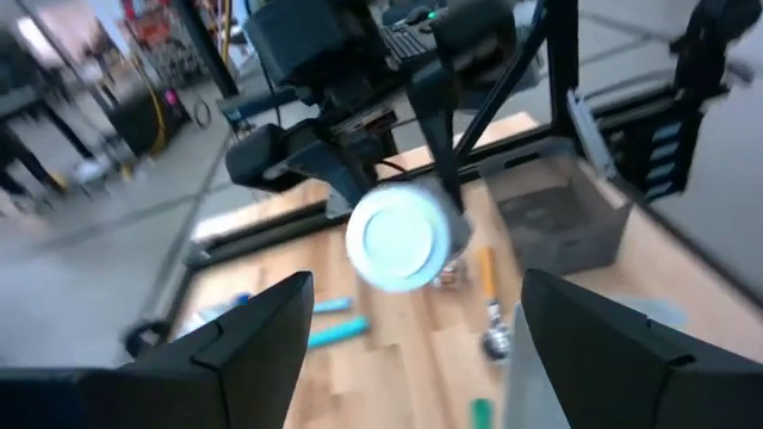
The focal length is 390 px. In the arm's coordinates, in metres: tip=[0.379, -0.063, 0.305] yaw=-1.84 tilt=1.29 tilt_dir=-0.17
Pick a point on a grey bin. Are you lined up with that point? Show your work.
Grey bin: pixel (581, 240)
Where the gripper would land, going straight down: below the image
Offset right in the image ~ 0.135 m
Offset up in the image ~ 0.258 m
Image right, in the arm's axes = (cos(yaw), sin(yaw)) = (cos(-1.84), sin(-1.84)) = (-0.266, -0.964)
Image up, in the arm's axes = (-sin(yaw), cos(yaw)) = (0.964, -0.266)
Move = offset right * image right + offset up * image up = 0.135 * (-0.266, -0.964) + 0.258 * (0.964, -0.266) = (0.213, -0.199) m
Target = tip + move = (0.379, -0.063) + (0.213, -0.199) = (0.592, -0.262) m
Length of the move = sqrt(0.213**2 + (-0.199)**2) = 0.291 m
Lined up (within 0.02 m)? 0.291 >= 0.02, so no
